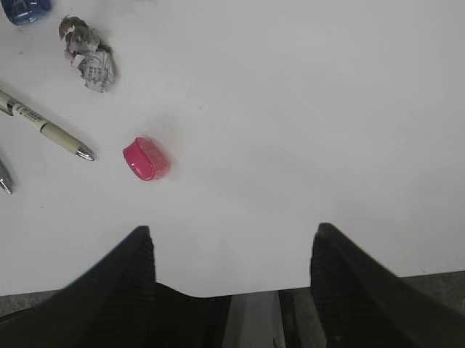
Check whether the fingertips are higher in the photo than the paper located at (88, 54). No.
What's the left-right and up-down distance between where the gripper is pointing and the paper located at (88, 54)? Needs 0.119 m to the left and 0.028 m up to point at the paper.
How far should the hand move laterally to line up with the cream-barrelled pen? About 0.201 m to the left.
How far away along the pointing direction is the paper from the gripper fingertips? Something like 0.226 m.
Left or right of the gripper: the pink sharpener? Easy: left.
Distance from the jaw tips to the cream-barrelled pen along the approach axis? 0.232 m.
